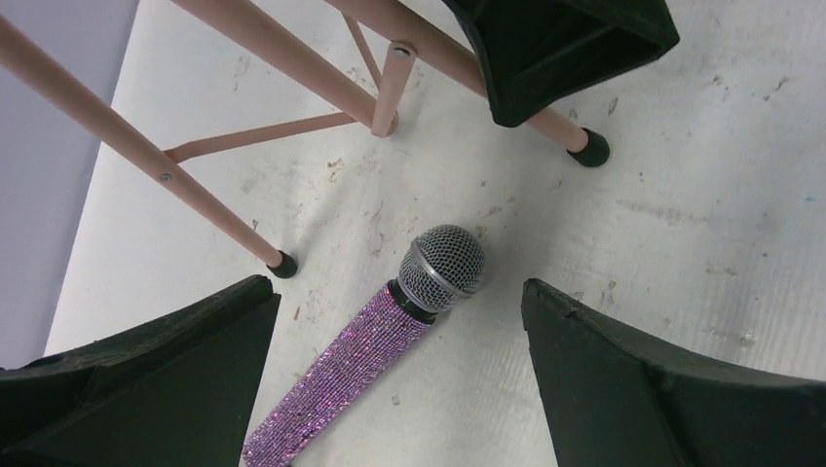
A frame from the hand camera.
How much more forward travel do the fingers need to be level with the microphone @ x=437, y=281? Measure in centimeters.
About 5.6 cm
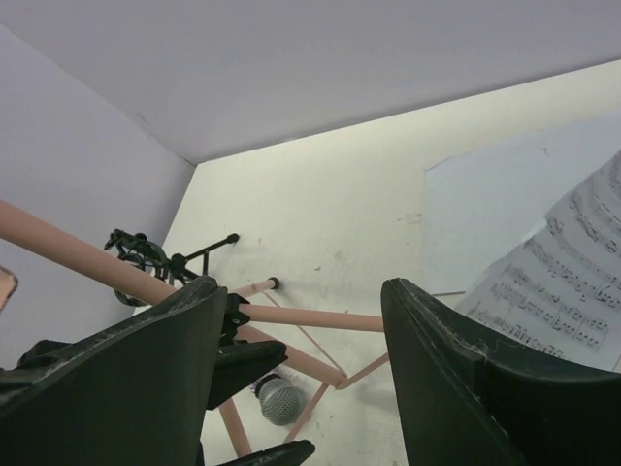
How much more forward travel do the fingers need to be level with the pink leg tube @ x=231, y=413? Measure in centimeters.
About 2.9 cm
